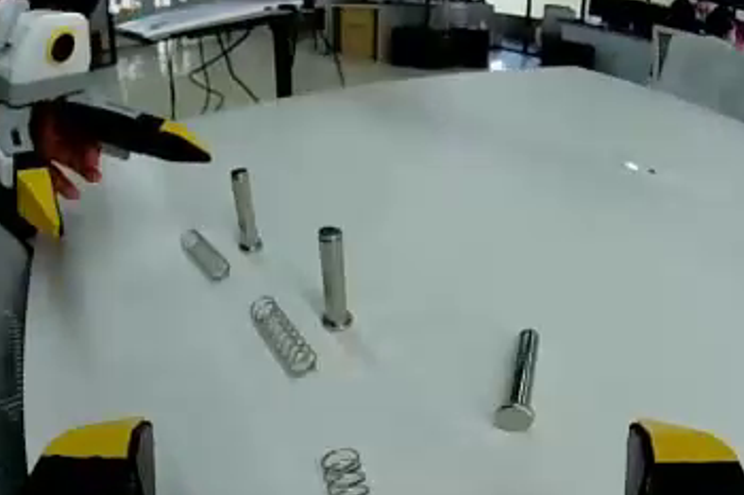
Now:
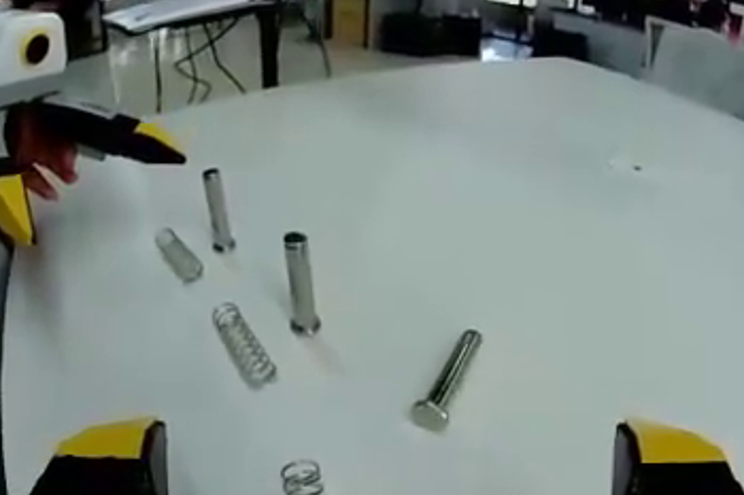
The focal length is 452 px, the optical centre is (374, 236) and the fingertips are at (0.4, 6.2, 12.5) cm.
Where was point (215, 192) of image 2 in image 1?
[243, 191]
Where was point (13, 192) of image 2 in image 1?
[40, 184]
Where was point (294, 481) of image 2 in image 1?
[335, 469]
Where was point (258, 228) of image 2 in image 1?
[281, 229]
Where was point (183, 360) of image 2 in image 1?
[211, 356]
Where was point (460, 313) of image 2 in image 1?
[491, 313]
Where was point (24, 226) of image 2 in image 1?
[52, 218]
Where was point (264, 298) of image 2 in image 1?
[294, 295]
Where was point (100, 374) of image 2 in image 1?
[127, 372]
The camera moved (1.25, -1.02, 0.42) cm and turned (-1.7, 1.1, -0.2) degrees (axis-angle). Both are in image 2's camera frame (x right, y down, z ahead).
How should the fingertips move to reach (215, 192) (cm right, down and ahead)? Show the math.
In image 1: (243, 191)
Lens distortion: too large to triangulate
Depth by eye ≈ 27.9 cm
Right of the camera ≈ -10.3 cm
Down from the camera ≈ -2.8 cm
From the fingertips = (right, down, depth) − fingertips = (-10.3, -2.8, 27.9) − (0.4, 6.2, 12.5) = (-10.7, -9.0, 15.4) cm
Would closing now pinch that exact spot? no
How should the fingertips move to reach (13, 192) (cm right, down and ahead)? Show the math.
In image 1: (40, 184)
Lens distortion: large, but it has little effect on this depth
With the camera's turn undone = (40, 184) rotated by (1.7, -1.1, 0.2) degrees = (25, 168)
Disparity in y = 168 − 192 = -24 px
Pixels from centre = 168 − 236 = -68 px
Depth = (focal length × move down − pixels from centre × move ahead) ÷ disparity = (452 × (-1.02) − (-68) × 0.42) ÷ (-24) = (-461.04 − (-28.56)) ÷ (-24) = -432.48 ÷ (-24) = 18.0 cm
Right of the camera ≈ -18.9 cm
Down from the camera ≈ -2.3 cm
From the fingertips = (right, down, depth) − fingertips = (-18.9, -2.3, 18.0) − (0.4, 6.2, 12.5) = (-19.3, -8.5, 5.5) cm
Would closing now pinch that exact spot? no
